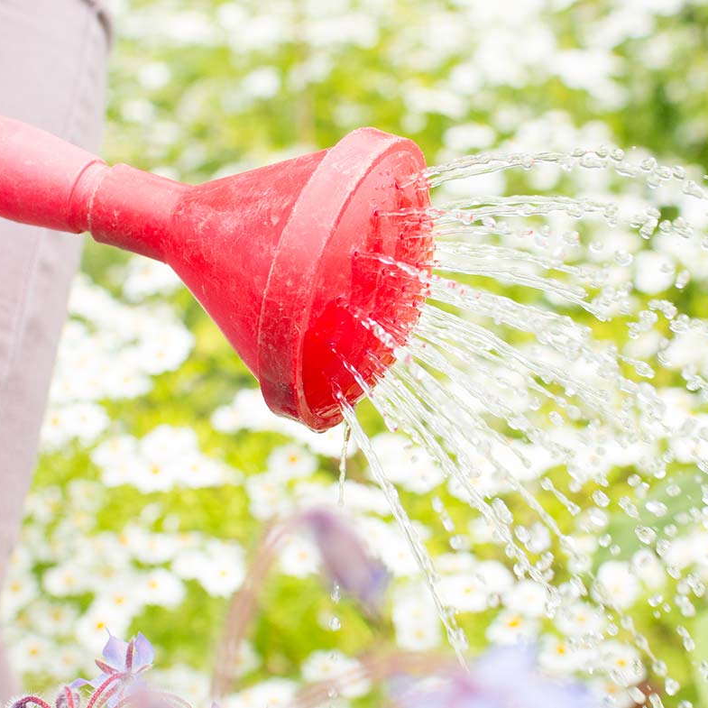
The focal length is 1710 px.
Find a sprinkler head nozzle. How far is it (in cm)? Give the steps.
Position in the image: (290, 260)
Endpoints: (79, 188), (422, 305)
Size in the image = sqrt((422 - 79)**2 + (305 - 188)**2) = 362 px
True size ~ 11.5 cm
Depth = focal length * true size / size in the image = 1710 * 11.5 / 362 = 54.3 cm
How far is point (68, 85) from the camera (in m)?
0.67
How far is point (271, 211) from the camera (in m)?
0.54
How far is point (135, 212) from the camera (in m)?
0.55
